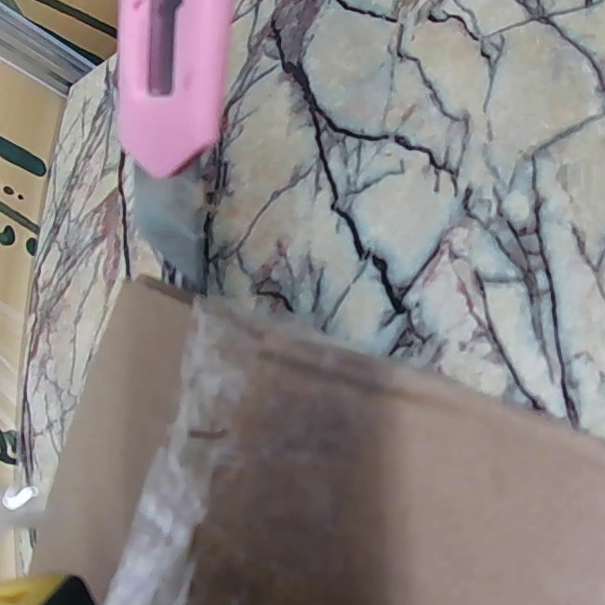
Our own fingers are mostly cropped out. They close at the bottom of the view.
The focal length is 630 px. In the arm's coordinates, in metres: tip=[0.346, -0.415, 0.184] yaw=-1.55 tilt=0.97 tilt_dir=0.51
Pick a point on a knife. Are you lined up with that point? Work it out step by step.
Knife: pixel (175, 40)
Where the gripper would land if lowered straight down: (570, 544)
Error right in the image ≈ -0.015 m
Error up in the image ≈ 0.097 m
Image right, in the arm's axes = (cos(yaw), sin(yaw)) = (cos(-1.55), sin(-1.55)) = (0.021, -1.000)
Image up, in the arm's axes = (-sin(yaw), cos(yaw)) = (1.000, 0.021)
Move = error right × image right + error up × image up = -0.015 × (0.021, -1.000) + 0.097 × (1.000, 0.021) = (0.097, 0.017) m
New position = tip + move = (0.346, -0.415) + (0.097, 0.017) = (0.443, -0.398) m
Distance to move = √(0.097² + 0.017²) = 0.098 m
Lined up (within 0.02 m)? 0.098 ≥ 0.02, so no
